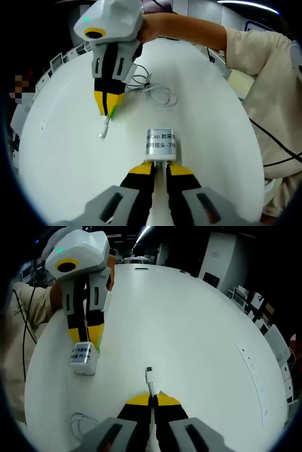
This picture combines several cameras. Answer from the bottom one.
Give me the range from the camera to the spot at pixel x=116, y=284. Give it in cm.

37.7 centimeters.

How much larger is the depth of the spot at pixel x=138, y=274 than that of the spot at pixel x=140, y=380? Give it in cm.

40.0 centimeters.

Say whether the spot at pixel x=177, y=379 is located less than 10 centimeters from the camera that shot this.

No.

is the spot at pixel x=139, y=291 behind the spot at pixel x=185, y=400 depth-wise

Yes.

